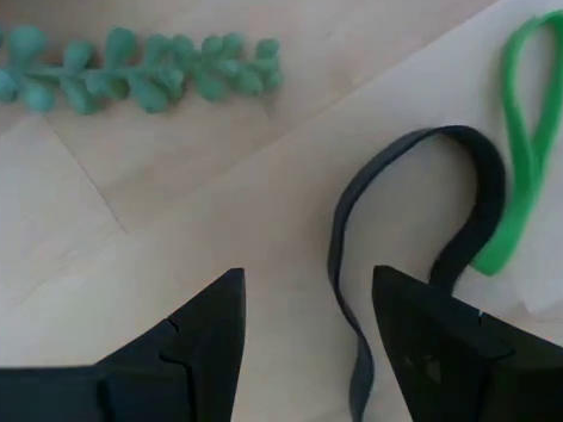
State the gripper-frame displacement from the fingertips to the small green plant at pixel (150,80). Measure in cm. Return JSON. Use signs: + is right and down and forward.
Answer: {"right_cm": -4.5, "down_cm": -5.3, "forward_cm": 2.2}
